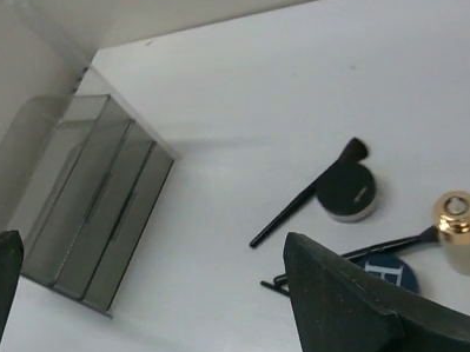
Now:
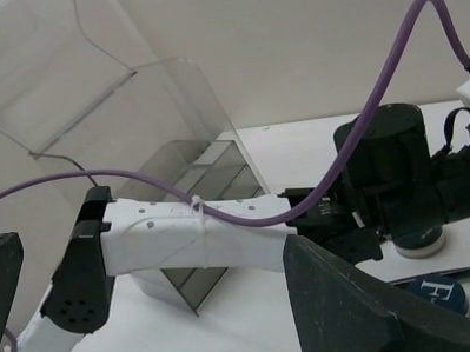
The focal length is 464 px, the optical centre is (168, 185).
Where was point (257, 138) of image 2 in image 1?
[139, 56]
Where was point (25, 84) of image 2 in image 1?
out of view
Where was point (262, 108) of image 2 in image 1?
[137, 20]
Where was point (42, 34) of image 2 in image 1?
out of view
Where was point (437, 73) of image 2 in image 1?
out of view
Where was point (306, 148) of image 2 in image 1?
[199, 70]
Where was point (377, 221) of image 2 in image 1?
moved
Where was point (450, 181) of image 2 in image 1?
moved
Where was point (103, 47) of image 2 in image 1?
out of view
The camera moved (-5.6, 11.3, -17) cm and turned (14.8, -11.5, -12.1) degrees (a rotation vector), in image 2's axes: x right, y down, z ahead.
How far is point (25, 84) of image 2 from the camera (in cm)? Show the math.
Same point in image 1: out of view, so can't triangulate
Depth ≈ 96.5 cm
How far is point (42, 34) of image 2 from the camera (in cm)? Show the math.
Same point in image 1: out of view, so can't triangulate
Depth ≈ 99.6 cm
